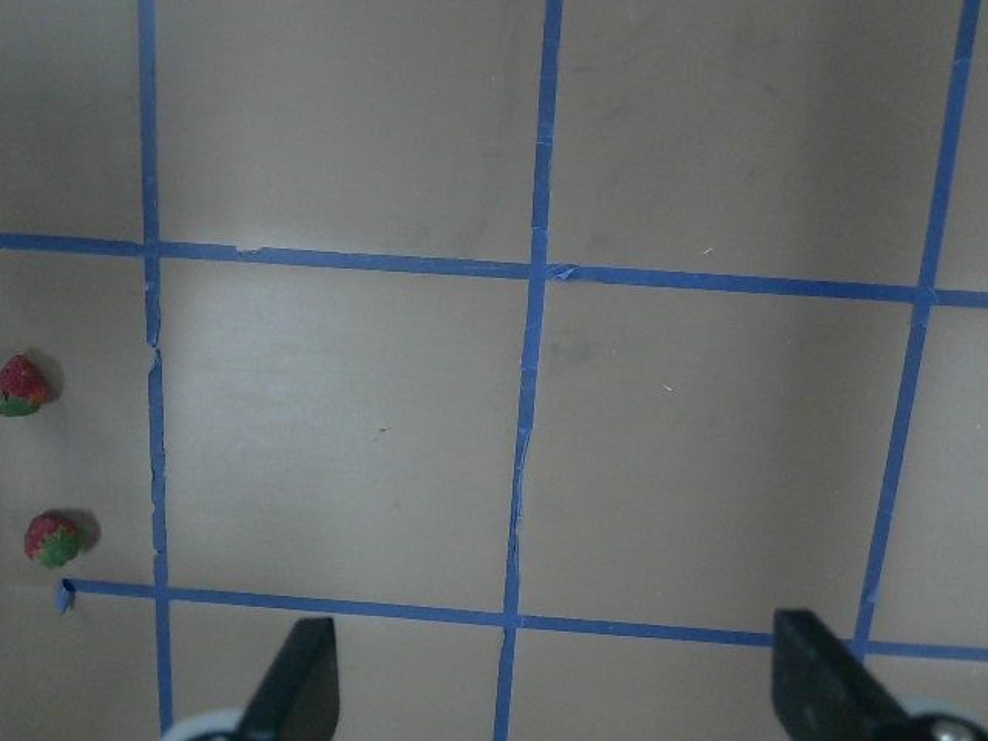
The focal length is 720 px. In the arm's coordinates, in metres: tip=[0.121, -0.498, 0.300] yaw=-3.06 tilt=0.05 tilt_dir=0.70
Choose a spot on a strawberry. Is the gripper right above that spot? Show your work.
Strawberry: at (25, 392)
Spot straight below the gripper: (538, 400)
Error right in the picture ≈ -0.324 m
Error up in the picture ≈ 0.012 m
Picture right, in the arm's axes = (cos(yaw), sin(yaw)) = (cos(-3.06), sin(-3.06)) = (-0.997, -0.082)
Picture up, in the arm's axes = (-sin(yaw), cos(yaw)) = (0.082, -0.997)
Move = error right × picture right + error up × picture up = -0.324 × (-0.997, -0.082) + 0.012 × (0.082, -0.997) = (0.324, 0.015) m
Goal = tip + move = (0.121, -0.498) + (0.324, 0.015) = (0.445, -0.483) m
Length of the move = √(0.324² + 0.015²) = 0.324 m
Lined up (within 0.02 m)? 0.324 ≥ 0.02, so no
